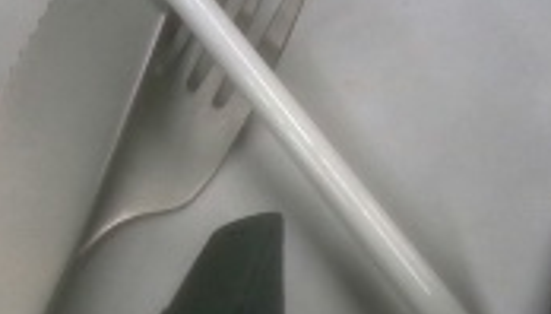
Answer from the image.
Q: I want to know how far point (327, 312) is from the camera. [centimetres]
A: 12.1 centimetres
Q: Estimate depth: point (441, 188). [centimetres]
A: 12.8 centimetres
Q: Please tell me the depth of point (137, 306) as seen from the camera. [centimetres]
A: 12.1 centimetres
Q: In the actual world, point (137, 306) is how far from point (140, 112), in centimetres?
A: 3.3 centimetres
